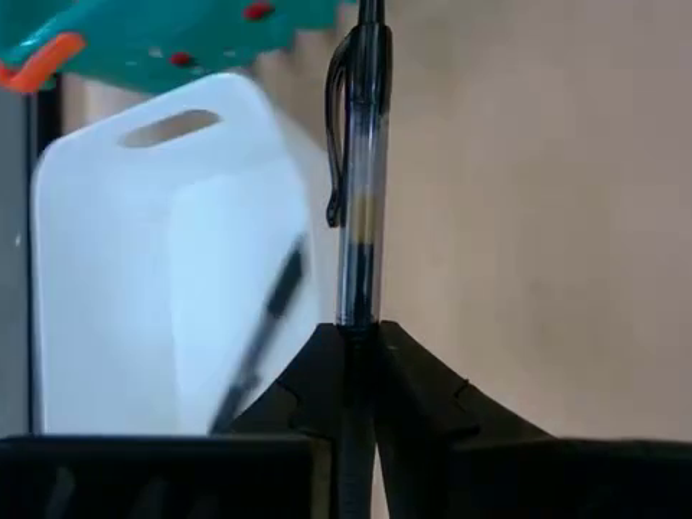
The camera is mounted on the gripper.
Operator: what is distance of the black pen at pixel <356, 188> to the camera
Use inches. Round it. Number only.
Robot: 4
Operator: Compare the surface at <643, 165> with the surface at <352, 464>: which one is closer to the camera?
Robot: surface at <352, 464>
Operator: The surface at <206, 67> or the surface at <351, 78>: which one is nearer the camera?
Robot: surface at <351, 78>
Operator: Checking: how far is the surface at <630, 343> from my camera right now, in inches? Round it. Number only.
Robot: 7
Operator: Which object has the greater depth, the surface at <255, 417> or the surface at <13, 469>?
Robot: surface at <255, 417>
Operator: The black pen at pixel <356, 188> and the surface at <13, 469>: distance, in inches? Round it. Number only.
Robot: 3
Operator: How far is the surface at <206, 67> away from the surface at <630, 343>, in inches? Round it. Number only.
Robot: 9
